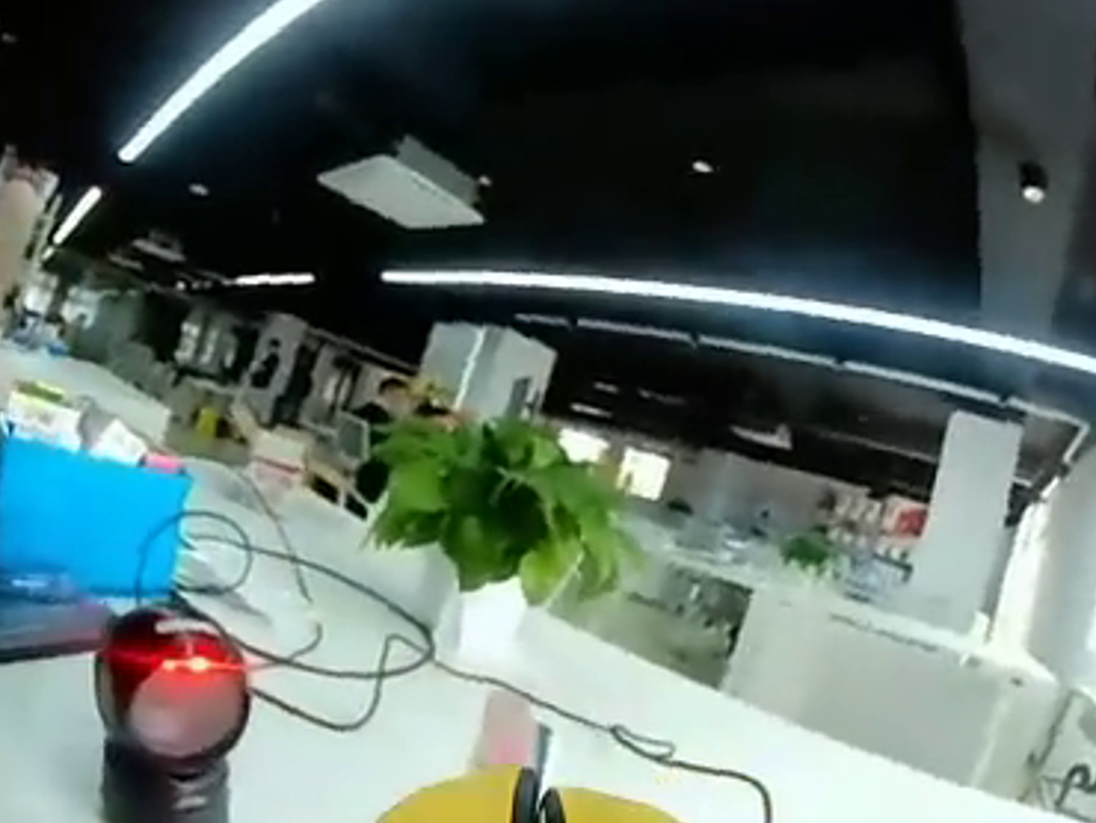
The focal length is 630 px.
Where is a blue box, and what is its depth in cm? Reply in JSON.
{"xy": [60, 513], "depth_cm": 44.7}
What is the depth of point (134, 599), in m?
0.529
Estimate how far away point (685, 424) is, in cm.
519.8
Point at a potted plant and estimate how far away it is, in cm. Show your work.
Pixel: (487, 492)
Opposite edges: (442, 423), (544, 603)
Size in the image = √((544 - 442)² + (603 - 423)²) = 207 px
Real size ≈ 24.6 cm
Depth = focal length · real size / size in the image = 630 · 24.6 / 207 = 74.9 cm
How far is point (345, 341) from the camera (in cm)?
527.1
